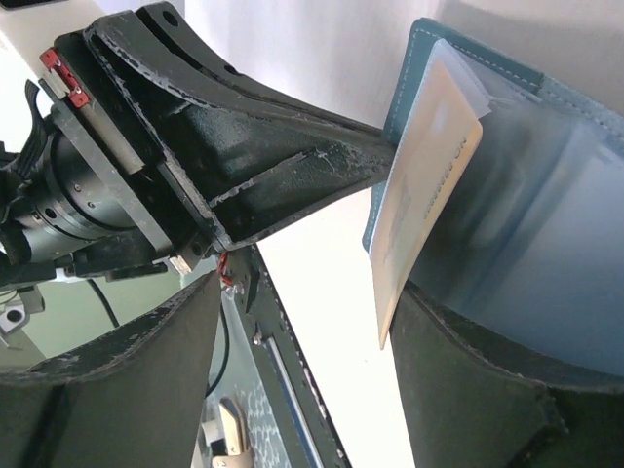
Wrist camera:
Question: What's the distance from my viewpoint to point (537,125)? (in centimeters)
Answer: 11.8 centimeters

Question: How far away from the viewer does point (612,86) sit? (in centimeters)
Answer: 9.9 centimeters

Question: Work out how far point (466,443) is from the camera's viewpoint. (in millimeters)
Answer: 77 millimeters

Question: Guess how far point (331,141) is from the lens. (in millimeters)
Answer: 162 millimeters

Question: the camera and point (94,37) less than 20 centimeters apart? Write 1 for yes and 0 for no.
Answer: 1

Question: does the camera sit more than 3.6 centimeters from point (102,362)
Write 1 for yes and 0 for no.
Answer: 1

